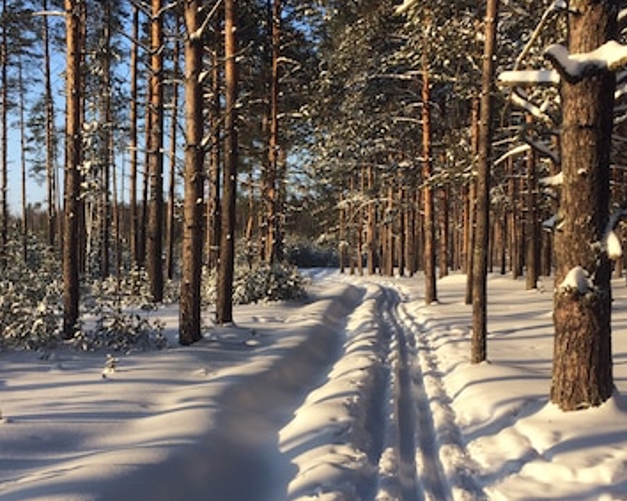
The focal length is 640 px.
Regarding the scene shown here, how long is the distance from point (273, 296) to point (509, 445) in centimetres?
1572

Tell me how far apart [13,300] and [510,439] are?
7948mm

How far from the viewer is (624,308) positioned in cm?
1762

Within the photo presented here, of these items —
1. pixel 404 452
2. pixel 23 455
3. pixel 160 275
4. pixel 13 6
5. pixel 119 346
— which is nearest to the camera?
pixel 23 455

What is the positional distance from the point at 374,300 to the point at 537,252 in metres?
6.74

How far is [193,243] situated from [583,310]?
6.86 m

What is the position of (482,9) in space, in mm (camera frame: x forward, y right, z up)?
(12920, 3299, 4622)

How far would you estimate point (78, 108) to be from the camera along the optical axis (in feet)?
37.3

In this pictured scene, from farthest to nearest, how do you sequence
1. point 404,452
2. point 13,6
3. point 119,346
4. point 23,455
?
point 13,6 > point 119,346 > point 404,452 > point 23,455

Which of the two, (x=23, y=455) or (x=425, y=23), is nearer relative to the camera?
(x=23, y=455)

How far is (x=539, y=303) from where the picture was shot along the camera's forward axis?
64.8ft

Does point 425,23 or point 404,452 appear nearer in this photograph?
point 404,452

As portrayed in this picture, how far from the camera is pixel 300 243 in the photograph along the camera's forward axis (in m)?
61.4

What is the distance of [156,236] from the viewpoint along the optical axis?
18.4 m

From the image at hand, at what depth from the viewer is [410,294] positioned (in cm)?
2740

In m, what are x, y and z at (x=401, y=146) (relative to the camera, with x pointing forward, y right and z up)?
(30.62, 4.13, 4.79)

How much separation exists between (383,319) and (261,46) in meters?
8.35

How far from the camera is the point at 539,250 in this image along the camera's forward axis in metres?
26.0

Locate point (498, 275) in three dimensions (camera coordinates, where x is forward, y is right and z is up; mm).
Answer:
(35652, 10370, -1433)

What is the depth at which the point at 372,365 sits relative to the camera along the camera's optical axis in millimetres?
10387

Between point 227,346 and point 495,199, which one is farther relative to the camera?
point 495,199

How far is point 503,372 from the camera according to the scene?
30.2 ft

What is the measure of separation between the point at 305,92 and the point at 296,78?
36.5 inches
